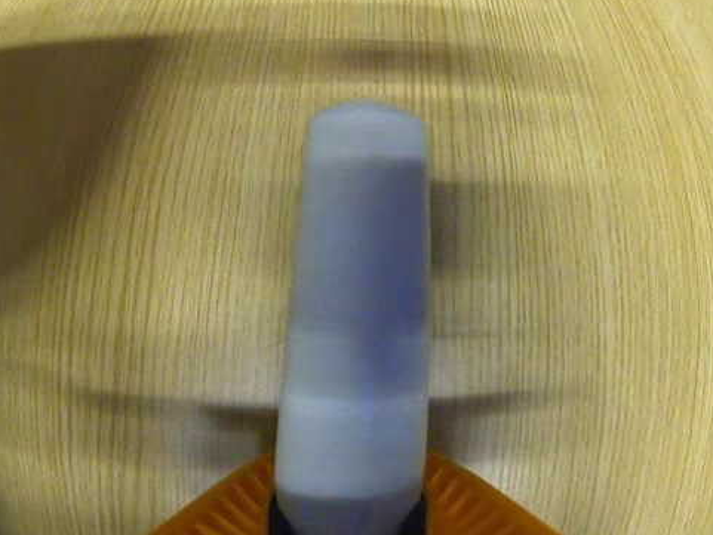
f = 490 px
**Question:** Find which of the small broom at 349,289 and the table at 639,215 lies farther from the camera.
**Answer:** The table.

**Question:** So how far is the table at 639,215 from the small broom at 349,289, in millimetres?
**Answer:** Approx. 126 mm.

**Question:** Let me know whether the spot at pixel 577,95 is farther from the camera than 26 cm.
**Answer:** Nope.

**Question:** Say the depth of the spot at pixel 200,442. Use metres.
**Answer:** Approx. 0.143 m.

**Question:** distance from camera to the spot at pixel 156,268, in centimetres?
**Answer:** Approx. 15.5 cm.

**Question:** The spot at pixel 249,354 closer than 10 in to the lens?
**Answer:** Yep.

